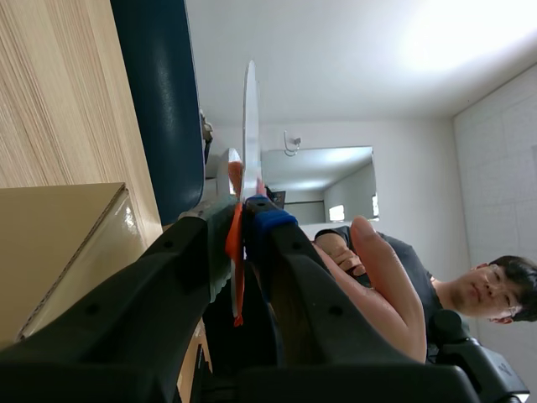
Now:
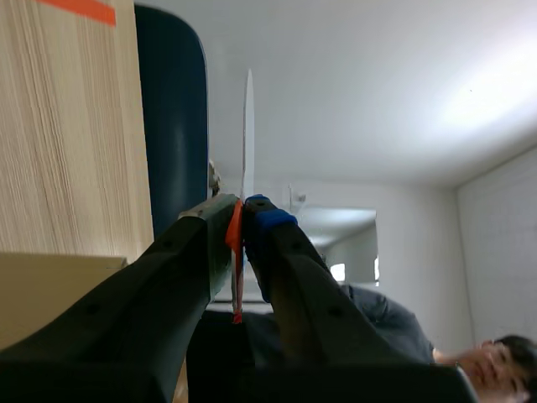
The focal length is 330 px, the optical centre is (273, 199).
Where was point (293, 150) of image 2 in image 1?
[283, 92]
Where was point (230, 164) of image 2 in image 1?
[220, 113]
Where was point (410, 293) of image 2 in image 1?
[409, 226]
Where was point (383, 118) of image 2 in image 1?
[376, 48]
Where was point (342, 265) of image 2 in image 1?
[341, 207]
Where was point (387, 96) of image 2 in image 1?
[379, 22]
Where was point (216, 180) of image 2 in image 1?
[208, 129]
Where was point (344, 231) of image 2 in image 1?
[341, 171]
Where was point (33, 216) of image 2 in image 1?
[19, 160]
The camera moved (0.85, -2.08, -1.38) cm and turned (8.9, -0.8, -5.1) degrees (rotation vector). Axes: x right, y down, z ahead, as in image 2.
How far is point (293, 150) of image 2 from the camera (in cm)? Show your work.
In image 1: (283, 92)
Lens distortion: small
With the camera's turn undone = (283, 92) rotated by (-8.9, 0.8, 5.1) degrees = (294, 148)
Disparity in y = 148 − 150 = -2 px, too small to triangulate
Depth ≈ 217.8 cm
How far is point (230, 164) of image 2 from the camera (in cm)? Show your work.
In image 1: (220, 113)
Lens distortion: small
With the camera's turn undone = (220, 113) rotated by (-8.9, 0.8, 5.1) degrees = (232, 162)
Disparity in x = 232 − 230 = 2 px, too small to triangulate
Depth ≈ 249.3 cm
